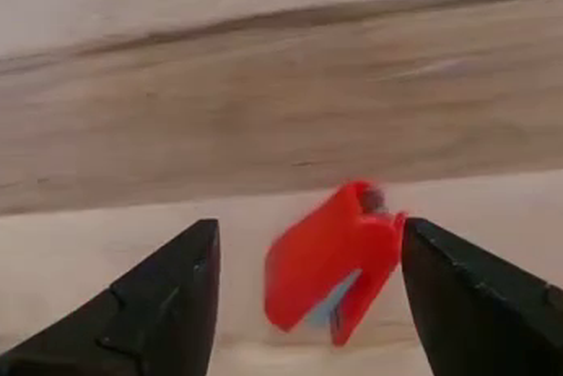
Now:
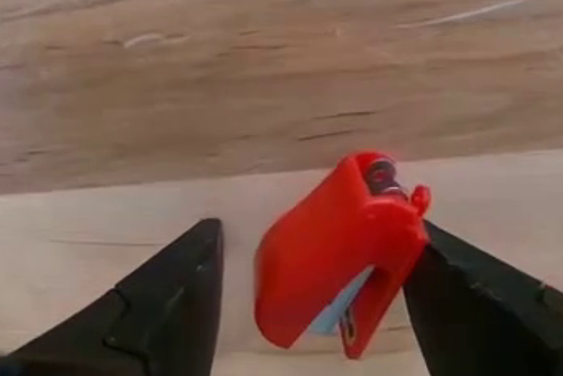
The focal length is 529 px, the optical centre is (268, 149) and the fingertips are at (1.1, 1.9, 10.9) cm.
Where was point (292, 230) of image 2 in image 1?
[291, 238]
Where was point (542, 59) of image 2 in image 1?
[481, 105]
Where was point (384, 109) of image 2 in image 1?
[361, 144]
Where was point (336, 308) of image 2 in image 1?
[327, 306]
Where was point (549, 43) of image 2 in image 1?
[484, 92]
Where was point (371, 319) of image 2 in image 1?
[356, 316]
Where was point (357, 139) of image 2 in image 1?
[341, 166]
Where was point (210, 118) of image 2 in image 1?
[226, 150]
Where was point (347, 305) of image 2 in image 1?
[336, 303]
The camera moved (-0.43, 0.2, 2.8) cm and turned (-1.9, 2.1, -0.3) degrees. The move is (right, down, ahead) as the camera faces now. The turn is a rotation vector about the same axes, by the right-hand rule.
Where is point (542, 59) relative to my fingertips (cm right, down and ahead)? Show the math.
Match in image 1: (481, 105)
Lens distortion: small
Without the rotation = (481, 105) rotated by (1.9, -2.1, 0.3) degrees = (460, 89)
Disparity in x = 460 - 542 = -82 px
Pixels from centre = 460 - 268 = 192 px
Depth = (focal length * move right - pixels from centre * move ahead) / disparity = (529 * (-0.43) - 192 * 2.8) / (-82) = (-227.47 - 537.6) / (-82) = -765.07 / (-82) = 9.3 cm
Right of the camera = (x - centre x) * depth / focal length = (542 - 268) * 9.3 / 529 = 4.8 cm
Down from the camera = (y - centre y) * depth / focal length = (59 - 149) * 9.3 / 529 = -1.6 cm
From the fingertips = (right, down, depth) - fingertips = (4.8, -1.6, 9.3) - (1.1, 1.9, 10.9) = (3.7, -3.5, -1.6) cm
Between the fingers? no
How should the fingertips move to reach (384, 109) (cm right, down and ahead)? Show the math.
Match in image 1: (361, 144)
Lens distortion: small
Without the rotation = (361, 144) rotated by (1.9, -2.1, 0.3) degrees = (341, 127)
Disparity in x = 341 - 384 = -43 px
Pixels from centre = 341 - 268 = 73 px
Depth = (focal length * move right - pixels from centre * move ahead) / disparity = (529 * (-0.43) - 73 * 2.8) / (-43) = (-227.47 - 204.4) / (-43) = -431.87 / (-43) = 10.0 cm
Right of the camera = (x - centre x) * depth / focal length = (384 - 268) * 10.0 / 529 = 2.2 cm
Down from the camera = (y - centre y) * depth / focal length = (109 - 149) * 10.0 / 529 = -0.8 cm
From the fingertips = (right, down, depth) - fingertips = (2.2, -0.8, 10.0) - (1.1, 1.9, 10.9) = (1.1, -2.7, -0.9) cm
Between the fingers? no
